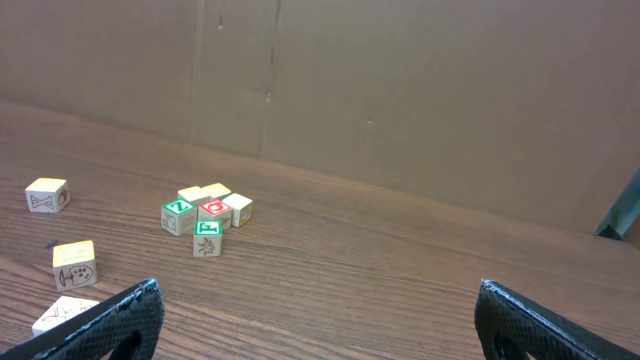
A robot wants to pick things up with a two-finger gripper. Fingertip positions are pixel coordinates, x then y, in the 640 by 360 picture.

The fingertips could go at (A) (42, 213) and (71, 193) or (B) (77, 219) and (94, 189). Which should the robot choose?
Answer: A

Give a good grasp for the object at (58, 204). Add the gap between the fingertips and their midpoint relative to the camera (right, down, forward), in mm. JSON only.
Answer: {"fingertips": [[24, 200], [75, 203]], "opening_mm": 54, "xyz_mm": [-328, 29, 394]}

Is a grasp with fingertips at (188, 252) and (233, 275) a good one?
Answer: No

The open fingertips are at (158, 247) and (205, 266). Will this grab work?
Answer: No

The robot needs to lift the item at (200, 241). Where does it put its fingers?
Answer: [[184, 244], [229, 244]]

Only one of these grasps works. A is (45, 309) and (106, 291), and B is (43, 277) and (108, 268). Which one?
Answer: B

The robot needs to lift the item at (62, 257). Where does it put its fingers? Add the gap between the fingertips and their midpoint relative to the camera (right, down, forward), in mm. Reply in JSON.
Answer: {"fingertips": [[41, 280], [109, 265]], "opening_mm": 53, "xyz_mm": [-230, 90, 308]}

